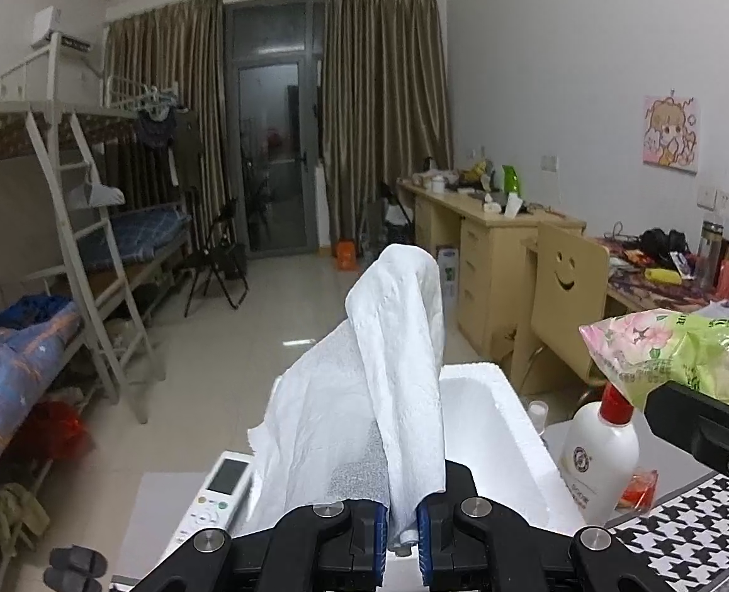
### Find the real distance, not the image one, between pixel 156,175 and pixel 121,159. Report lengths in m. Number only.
0.46

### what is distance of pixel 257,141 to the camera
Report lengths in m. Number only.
3.45

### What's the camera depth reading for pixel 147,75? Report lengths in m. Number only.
2.83

